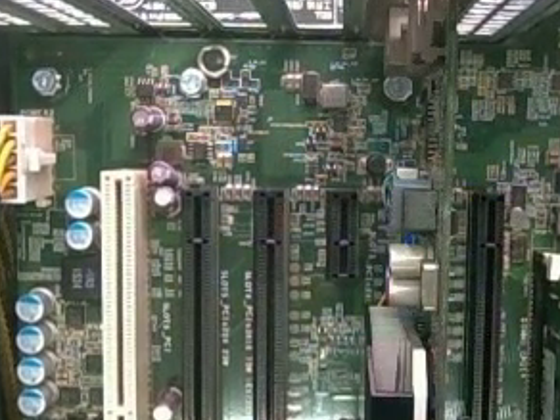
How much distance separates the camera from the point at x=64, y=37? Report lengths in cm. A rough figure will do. approx. 22 cm
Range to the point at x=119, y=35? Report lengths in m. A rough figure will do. approx. 0.22 m
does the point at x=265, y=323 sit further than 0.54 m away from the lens no
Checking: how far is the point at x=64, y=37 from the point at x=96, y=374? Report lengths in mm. approx. 98 mm
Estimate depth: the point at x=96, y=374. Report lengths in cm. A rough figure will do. approx. 23 cm
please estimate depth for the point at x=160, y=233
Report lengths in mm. approx. 222 mm
